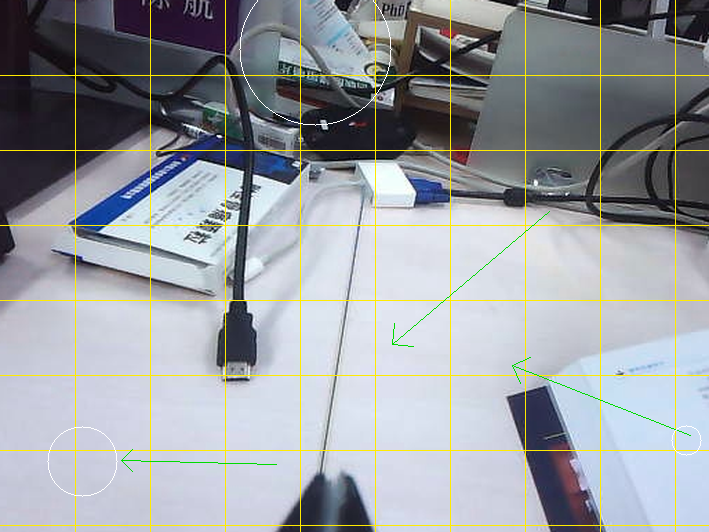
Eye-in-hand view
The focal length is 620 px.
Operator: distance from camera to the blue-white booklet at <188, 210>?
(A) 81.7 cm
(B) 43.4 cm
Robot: (B)
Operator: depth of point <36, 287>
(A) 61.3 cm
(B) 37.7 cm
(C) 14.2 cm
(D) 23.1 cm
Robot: (B)
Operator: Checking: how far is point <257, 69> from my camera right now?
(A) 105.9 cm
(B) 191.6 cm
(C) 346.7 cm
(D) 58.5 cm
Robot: (D)
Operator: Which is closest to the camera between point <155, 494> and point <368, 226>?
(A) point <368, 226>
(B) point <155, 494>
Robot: (B)
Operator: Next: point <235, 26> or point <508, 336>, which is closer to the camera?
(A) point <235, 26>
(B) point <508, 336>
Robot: (B)
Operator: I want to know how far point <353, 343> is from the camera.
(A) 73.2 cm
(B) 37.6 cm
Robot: (B)
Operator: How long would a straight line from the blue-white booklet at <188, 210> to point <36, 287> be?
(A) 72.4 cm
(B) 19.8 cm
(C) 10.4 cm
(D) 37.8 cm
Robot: (C)
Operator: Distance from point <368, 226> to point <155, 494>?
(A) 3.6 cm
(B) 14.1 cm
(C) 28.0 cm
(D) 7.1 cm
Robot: (C)
